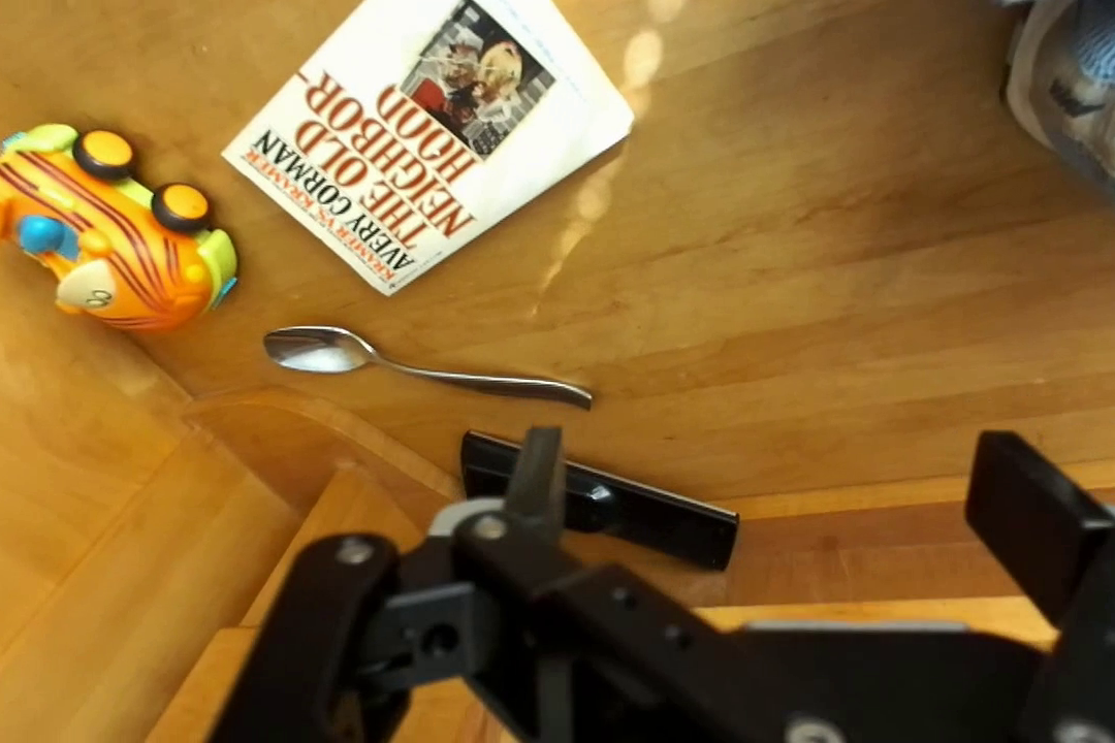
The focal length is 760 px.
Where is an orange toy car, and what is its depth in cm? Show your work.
Position in the image: (121, 233)
Edges: (56, 299), (134, 179)
Apparent span = sqrt((134 - 56)^2 + (299 - 179)^2) = 143 px
Physical span ≈ 7.6 cm
Depth = focal length * physical span / apparent span = 760 * 7.6 / 143 = 40.4 cm
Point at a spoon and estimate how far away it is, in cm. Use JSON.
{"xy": [321, 350], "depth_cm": 47.1}
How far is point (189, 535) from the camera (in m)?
0.54
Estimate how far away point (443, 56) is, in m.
0.32
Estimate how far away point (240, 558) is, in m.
0.57
